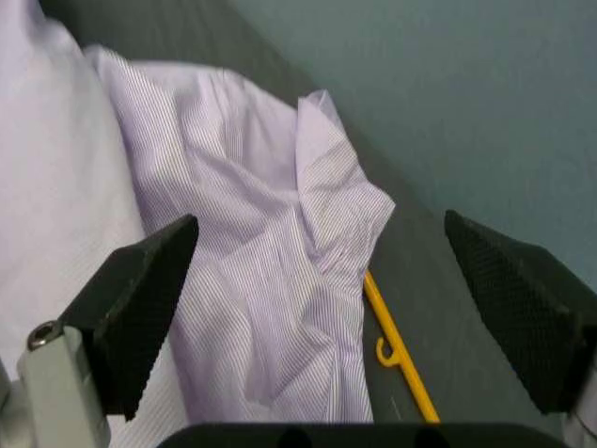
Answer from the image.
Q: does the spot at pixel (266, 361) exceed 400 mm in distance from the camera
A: No
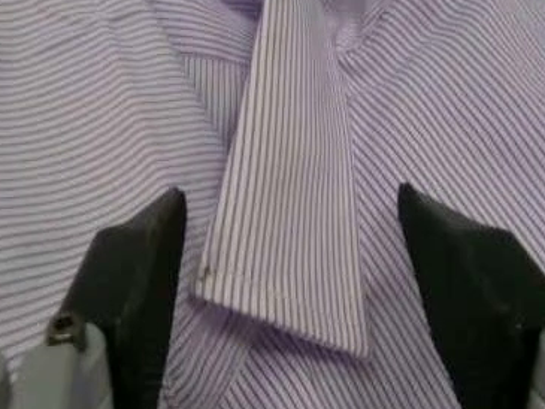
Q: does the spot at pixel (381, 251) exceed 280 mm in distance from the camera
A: No
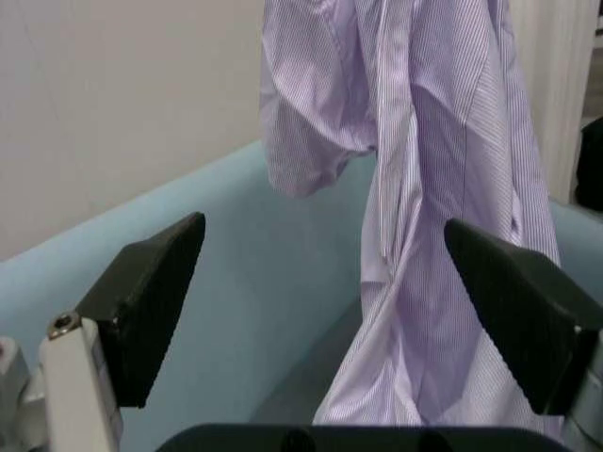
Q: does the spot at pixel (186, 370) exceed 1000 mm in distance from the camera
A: No
